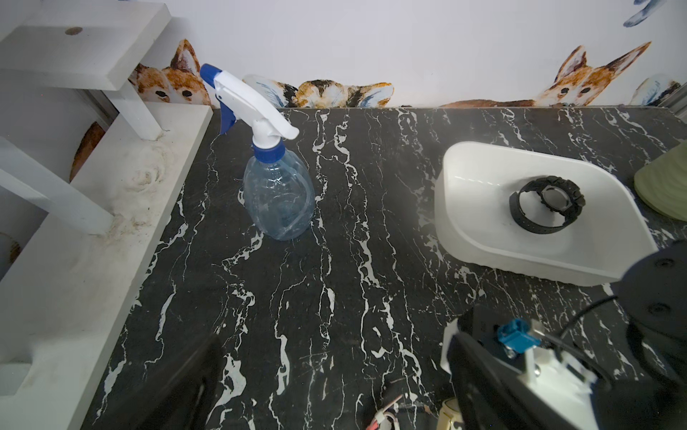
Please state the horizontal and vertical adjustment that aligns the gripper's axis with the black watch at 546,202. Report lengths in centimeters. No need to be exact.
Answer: The in-plane displacement from the gripper axis to the black watch at 546,202 amounts to 30 centimeters to the right and 6 centimeters down.
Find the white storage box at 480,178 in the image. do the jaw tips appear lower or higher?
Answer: In the image, the jaw tips appear lower than the white storage box at 480,178.
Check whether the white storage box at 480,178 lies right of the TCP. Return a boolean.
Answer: True
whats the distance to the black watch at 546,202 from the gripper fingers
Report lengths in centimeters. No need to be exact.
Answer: approx 39 centimeters
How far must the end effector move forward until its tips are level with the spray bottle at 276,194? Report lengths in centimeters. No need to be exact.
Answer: Approximately 17 centimeters.
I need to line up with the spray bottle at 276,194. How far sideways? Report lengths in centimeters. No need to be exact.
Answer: Roughly 6 centimeters to the left.
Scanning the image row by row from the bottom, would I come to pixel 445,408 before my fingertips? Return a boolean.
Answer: True.
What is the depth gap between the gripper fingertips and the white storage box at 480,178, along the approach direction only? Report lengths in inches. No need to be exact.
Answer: Approx. 11 inches.
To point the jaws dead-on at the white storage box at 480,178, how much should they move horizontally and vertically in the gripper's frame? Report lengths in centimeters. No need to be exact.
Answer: Go 22 centimeters to the right and 4 centimeters down.
